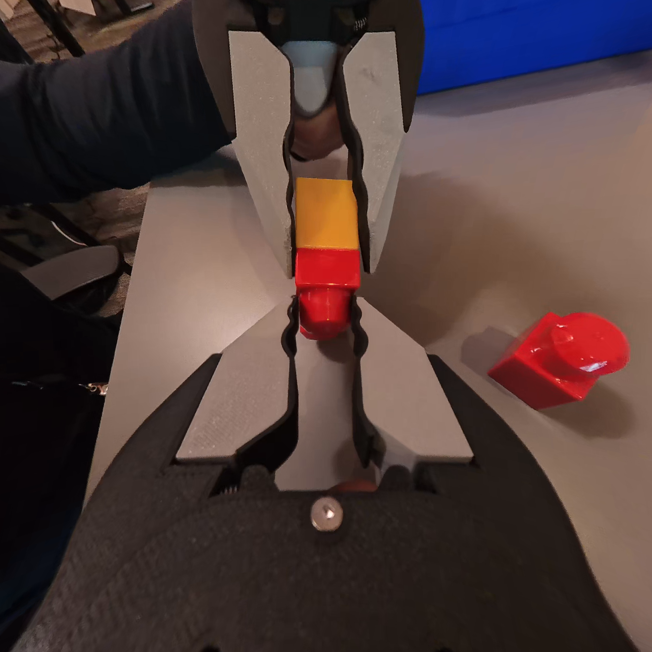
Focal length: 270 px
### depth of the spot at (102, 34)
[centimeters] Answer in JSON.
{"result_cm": 262.1}

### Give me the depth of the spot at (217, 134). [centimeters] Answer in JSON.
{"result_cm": 25.1}

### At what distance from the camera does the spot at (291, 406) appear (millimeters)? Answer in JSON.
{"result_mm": 75}

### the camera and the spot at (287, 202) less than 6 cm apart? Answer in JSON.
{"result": false}

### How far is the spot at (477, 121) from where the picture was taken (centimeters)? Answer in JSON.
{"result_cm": 25.2}

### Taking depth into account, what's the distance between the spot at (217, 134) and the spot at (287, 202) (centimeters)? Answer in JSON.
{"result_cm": 19.3}

